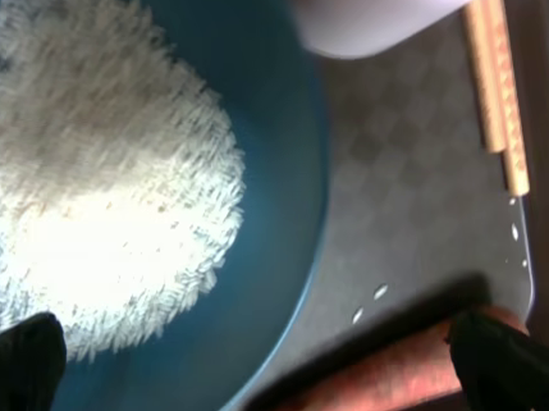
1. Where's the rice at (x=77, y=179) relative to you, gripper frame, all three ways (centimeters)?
6.6 centimeters to the left, then 0.6 centimeters up, then 6.9 centimeters forward
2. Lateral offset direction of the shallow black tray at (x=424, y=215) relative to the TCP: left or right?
Right
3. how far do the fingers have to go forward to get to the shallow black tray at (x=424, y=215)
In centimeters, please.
Approximately 8.7 centimeters
